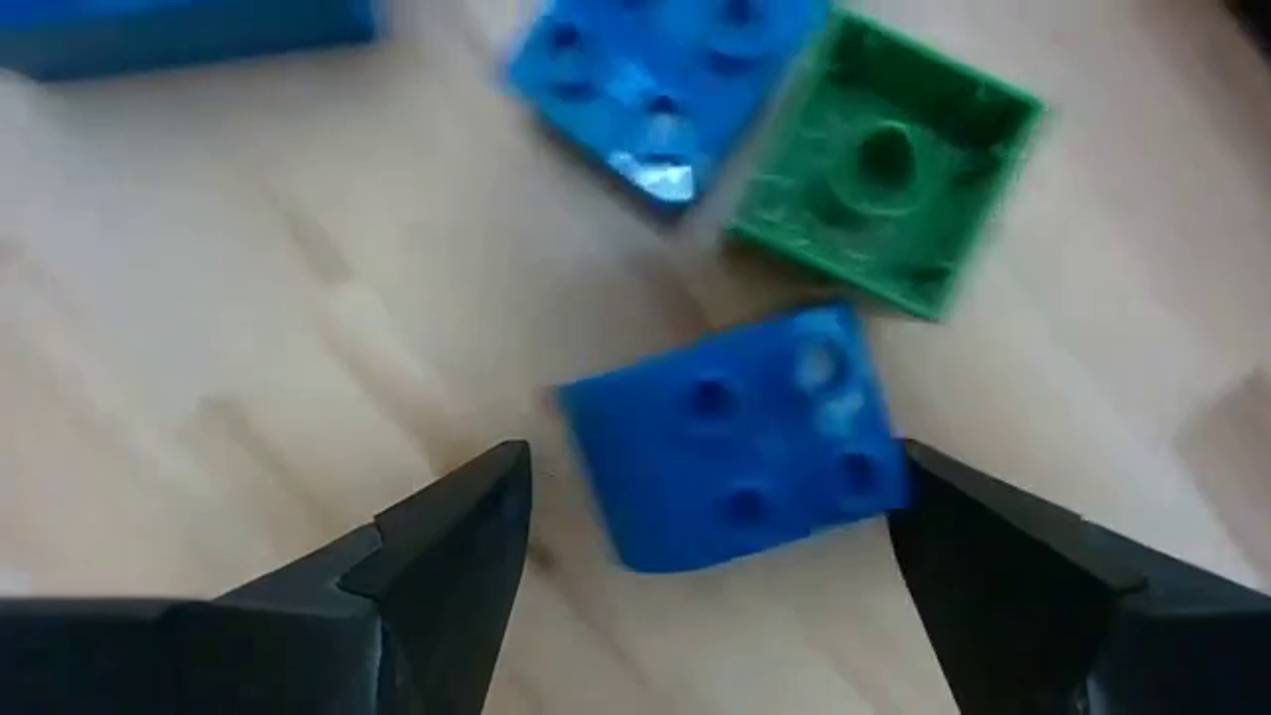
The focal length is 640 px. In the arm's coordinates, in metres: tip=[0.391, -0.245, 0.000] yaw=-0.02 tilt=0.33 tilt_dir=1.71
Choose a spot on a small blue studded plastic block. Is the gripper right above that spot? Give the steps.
Small blue studded plastic block: pixel (739, 461)
Going straight down, the gripper lands at: (707, 469)
Offset right in the picture ≈ 0.003 m
Offset up in the picture ≈ 0.005 m
Picture right, in the arm's axes = (cos(yaw), sin(yaw)) = (cos(-0.02), sin(-0.02)) = (1.000, -0.020)
Picture up, in the arm's axes = (-sin(yaw), cos(yaw)) = (0.020, 1.000)
Move = offset right · picture right + offset up · picture up = 0.003 · (1.000, -0.020) + 0.005 · (0.020, 1.000) = (0.003, 0.005) m
Goal = tip + move = (0.391, -0.245) + (0.003, 0.005) = (0.394, -0.240) m
Distance to move = √(0.003² + 0.005²) = 0.006 m
Lined up (within 0.02 m)? 0.006 < 0.02, so yes
